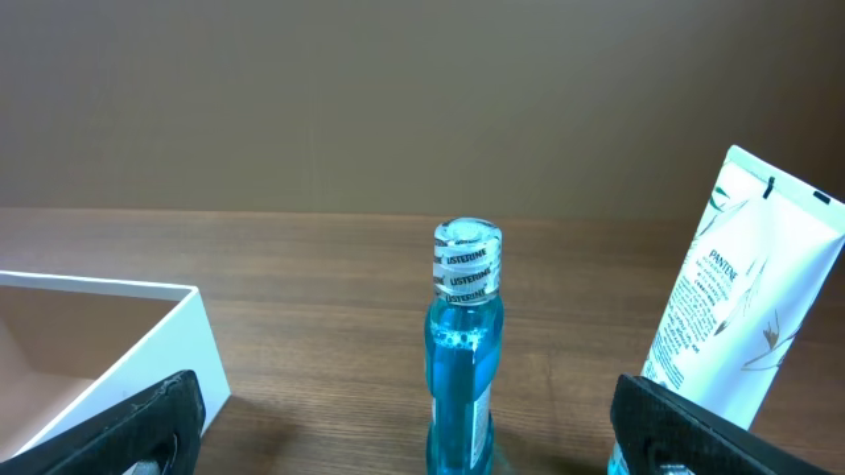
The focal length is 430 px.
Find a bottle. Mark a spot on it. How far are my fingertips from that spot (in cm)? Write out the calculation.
Where the fingertips would meet: pixel (417, 393), depth ~ 9.5 cm
Bottle: pixel (465, 318), depth ~ 19.3 cm
Forward = object depth - fingertip depth = 19.3 - 9.5 = 9.8 cm
Right of the fingertips ~ 2.1 cm
Down from the fingertips ~ 0.2 cm
Distance = sqrt(forward**2 + right**2 + down**2) = sqrt(9.8**2 + 2.1**2 + 0.2**2) = 10.0 cm
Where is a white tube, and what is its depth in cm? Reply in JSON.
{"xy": [770, 232], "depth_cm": 15.3}
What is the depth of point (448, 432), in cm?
21.7
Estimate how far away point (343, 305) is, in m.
0.438
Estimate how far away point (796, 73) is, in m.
0.494
